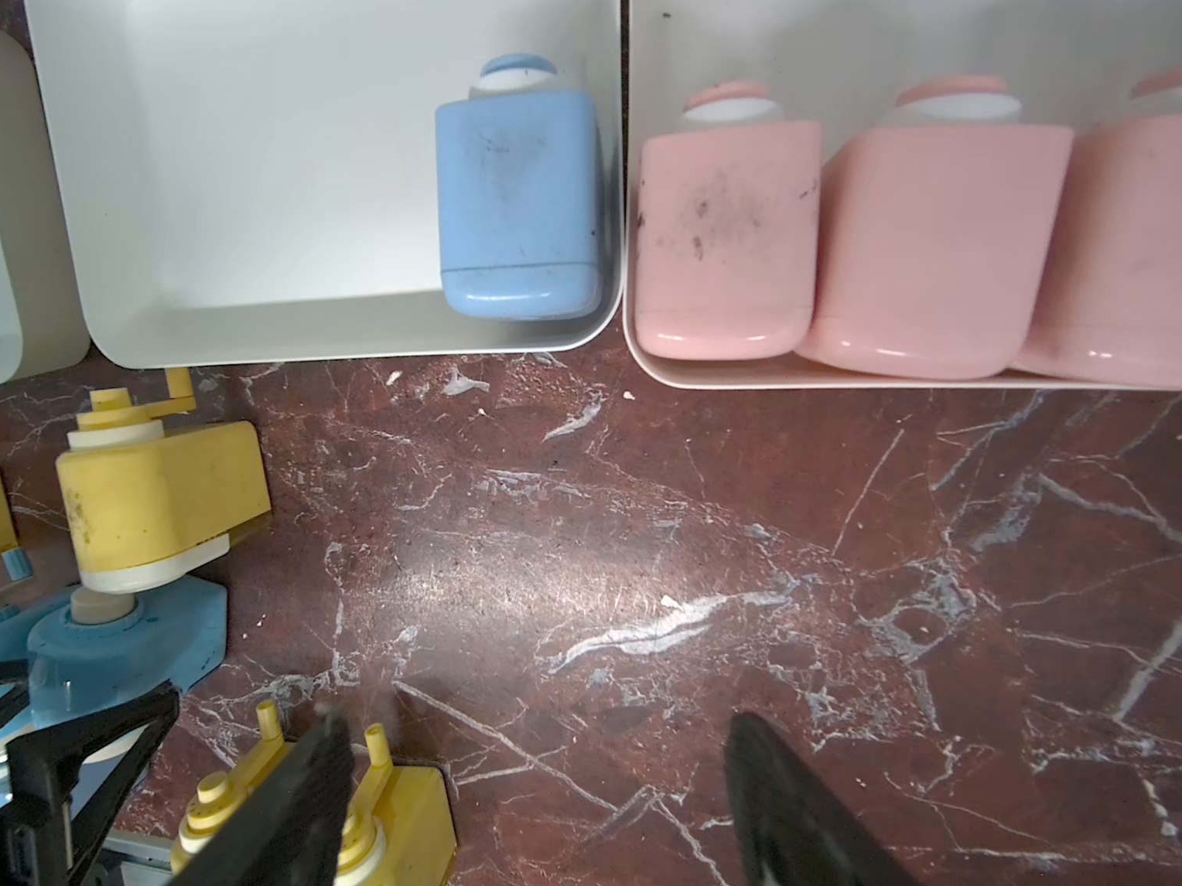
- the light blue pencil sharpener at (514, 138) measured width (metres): 0.053
